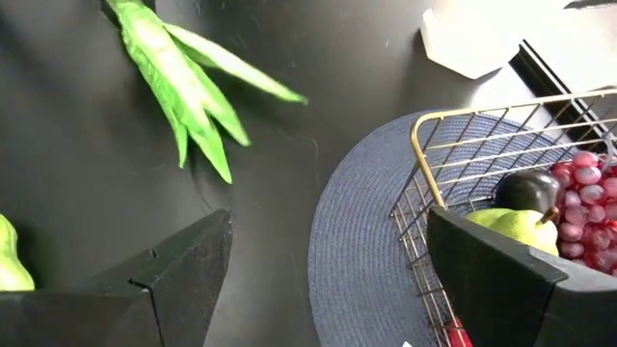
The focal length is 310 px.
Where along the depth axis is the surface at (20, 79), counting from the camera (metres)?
Roughly 0.342 metres

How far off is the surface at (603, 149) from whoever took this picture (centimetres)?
Roughly 37.1 centimetres

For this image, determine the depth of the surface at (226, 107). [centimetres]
Roughly 31.8 centimetres

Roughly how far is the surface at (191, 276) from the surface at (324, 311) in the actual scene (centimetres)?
Roughly 21.6 centimetres

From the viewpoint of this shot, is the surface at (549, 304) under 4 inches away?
Yes

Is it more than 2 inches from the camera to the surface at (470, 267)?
Yes

